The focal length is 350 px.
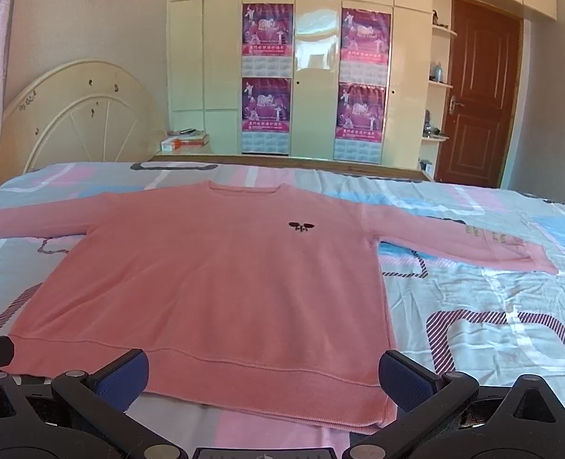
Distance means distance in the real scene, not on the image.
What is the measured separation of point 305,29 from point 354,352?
2767 millimetres

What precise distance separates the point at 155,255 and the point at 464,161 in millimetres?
3621

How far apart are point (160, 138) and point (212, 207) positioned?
224.5cm

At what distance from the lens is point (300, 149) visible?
294.1 cm

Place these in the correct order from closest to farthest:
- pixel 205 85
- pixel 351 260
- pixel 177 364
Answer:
pixel 177 364 < pixel 351 260 < pixel 205 85

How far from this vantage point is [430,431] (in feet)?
0.197

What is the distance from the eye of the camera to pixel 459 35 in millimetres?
2727

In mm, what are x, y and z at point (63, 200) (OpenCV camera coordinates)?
(-516, -83, 711)

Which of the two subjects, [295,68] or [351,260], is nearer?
[351,260]

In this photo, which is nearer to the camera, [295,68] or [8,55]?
[8,55]

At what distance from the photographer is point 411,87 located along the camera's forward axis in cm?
264.7

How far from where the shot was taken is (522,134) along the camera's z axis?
3045 millimetres

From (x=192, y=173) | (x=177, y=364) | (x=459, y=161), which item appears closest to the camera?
(x=177, y=364)

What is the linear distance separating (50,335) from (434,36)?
342.3 cm

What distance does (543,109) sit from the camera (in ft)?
8.573

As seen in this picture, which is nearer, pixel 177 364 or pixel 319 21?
pixel 177 364

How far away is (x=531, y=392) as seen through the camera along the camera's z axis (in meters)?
0.067

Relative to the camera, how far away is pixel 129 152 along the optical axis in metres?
2.121

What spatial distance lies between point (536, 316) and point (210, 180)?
0.738 meters

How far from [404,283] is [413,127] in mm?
2690

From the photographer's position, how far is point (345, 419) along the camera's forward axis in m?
0.288

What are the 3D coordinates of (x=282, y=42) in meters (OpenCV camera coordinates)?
(0.016, -1.529, 2.552)

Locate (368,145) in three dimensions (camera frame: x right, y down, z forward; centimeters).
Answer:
(73.7, -73.1, 288.7)
